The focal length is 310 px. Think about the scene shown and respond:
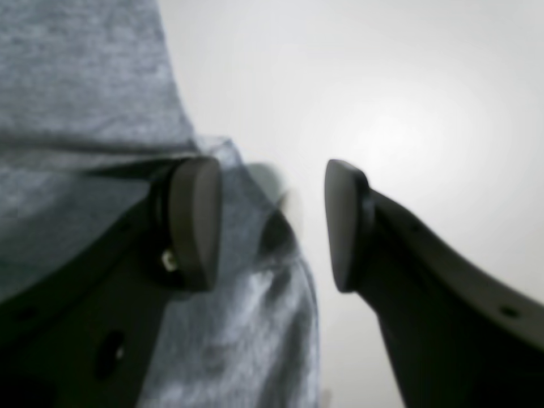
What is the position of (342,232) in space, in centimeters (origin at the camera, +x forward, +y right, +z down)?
(9.1, 2.1, 0.8)

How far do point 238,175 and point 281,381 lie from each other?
0.096 meters

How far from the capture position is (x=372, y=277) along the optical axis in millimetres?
85

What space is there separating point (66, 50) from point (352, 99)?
10.7 centimetres

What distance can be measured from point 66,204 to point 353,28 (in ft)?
0.427

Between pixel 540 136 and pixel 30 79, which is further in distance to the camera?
pixel 540 136

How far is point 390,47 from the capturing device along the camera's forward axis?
0.133 metres

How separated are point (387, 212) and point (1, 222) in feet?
0.413

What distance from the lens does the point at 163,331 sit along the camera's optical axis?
0.125m

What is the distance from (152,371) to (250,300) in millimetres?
49

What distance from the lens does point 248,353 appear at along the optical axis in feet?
0.445

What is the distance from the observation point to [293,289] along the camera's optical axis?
0.447 ft

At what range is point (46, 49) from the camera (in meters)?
0.102

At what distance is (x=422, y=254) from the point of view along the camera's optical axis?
6.8 centimetres

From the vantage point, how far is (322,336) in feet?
0.470

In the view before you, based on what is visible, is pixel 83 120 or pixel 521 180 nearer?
pixel 83 120

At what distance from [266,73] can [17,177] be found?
0.314 ft

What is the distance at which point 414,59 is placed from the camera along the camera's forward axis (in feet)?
0.448

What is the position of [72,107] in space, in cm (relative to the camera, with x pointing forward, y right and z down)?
(10.4, -6.7, -3.3)

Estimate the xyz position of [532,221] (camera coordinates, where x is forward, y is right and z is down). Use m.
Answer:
(0.172, 0.146, 0.010)

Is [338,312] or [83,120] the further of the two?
[338,312]
